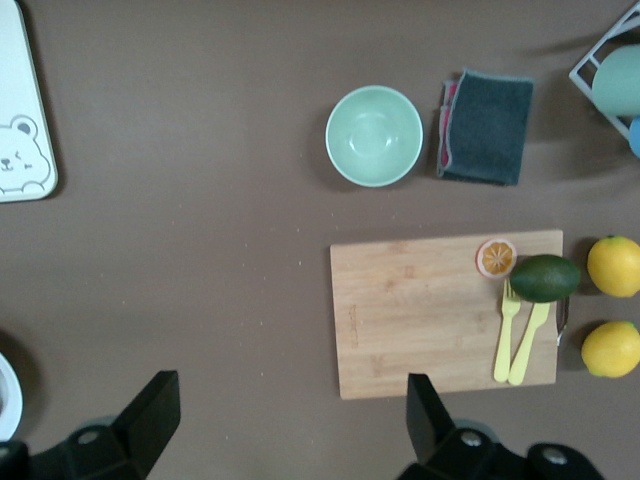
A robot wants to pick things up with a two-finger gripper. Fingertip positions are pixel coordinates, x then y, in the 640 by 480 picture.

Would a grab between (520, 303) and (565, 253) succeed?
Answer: Yes

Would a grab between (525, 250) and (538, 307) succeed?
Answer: Yes

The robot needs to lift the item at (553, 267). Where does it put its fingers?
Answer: [[515, 299], [570, 257]]

